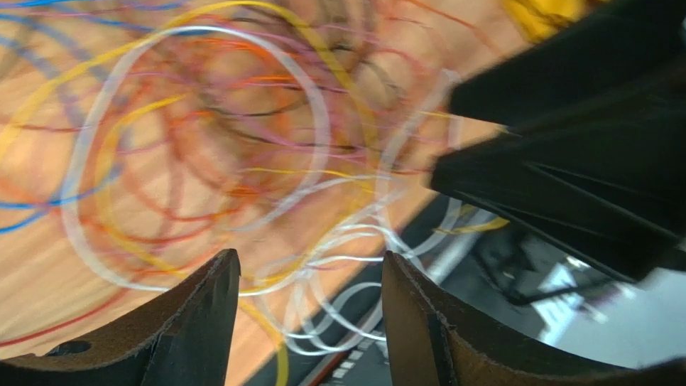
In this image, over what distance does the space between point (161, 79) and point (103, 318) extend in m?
0.130

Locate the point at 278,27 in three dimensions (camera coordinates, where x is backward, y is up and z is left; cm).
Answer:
(-28.4, 10.2, 4.0)

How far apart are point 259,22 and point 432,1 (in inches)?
5.71

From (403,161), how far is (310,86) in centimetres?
8.4

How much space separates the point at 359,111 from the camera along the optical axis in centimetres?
31.2

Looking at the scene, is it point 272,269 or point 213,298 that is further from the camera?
point 272,269

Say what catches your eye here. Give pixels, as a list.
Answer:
- cables (202,139)

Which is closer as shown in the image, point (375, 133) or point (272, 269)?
point (272, 269)

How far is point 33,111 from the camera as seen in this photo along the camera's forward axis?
0.707ft

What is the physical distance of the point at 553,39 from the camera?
19.5cm

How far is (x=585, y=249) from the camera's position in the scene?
0.168 meters

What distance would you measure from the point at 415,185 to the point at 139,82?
0.630ft

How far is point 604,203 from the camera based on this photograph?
0.513 ft

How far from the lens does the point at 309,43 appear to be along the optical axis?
29.4 centimetres

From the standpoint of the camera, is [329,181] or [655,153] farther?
[329,181]

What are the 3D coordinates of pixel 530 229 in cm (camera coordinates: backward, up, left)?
(-17.3, -1.4, -6.8)

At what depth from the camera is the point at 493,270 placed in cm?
35.8

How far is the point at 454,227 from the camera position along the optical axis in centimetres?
34.7
